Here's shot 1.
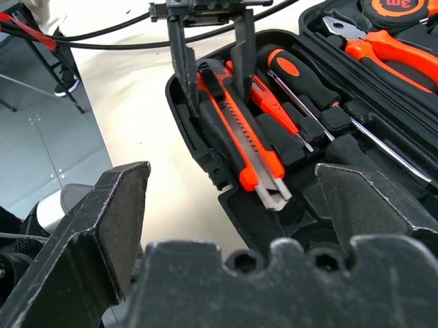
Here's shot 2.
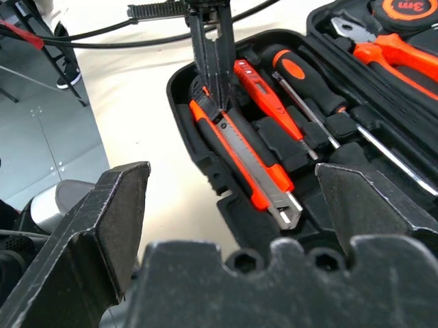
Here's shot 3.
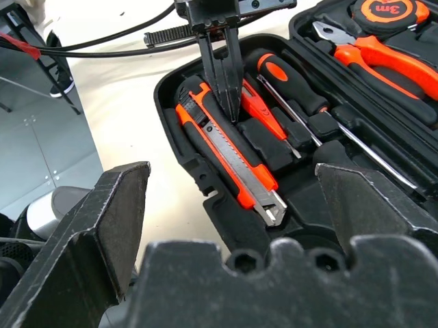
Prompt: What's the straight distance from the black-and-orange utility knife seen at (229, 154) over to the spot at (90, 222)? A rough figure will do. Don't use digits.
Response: sixteen centimetres

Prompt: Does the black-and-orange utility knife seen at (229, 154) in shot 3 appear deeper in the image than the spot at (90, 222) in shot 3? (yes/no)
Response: yes

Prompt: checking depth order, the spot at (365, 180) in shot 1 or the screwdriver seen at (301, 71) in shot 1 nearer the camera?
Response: the spot at (365, 180) in shot 1

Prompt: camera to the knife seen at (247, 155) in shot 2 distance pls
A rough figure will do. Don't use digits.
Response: twenty centimetres

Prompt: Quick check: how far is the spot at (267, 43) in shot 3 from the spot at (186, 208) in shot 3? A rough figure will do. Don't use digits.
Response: eighteen centimetres

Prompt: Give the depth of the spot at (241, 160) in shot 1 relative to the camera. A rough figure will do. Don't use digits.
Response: nineteen centimetres

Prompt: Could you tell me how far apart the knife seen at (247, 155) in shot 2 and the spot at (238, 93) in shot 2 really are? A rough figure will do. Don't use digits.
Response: seven centimetres

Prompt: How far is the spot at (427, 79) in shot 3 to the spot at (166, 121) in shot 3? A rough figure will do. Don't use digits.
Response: twenty-one centimetres

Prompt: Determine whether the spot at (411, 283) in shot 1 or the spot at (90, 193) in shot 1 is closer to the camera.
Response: the spot at (411, 283) in shot 1

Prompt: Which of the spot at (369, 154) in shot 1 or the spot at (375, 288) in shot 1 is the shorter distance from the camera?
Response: the spot at (375, 288) in shot 1

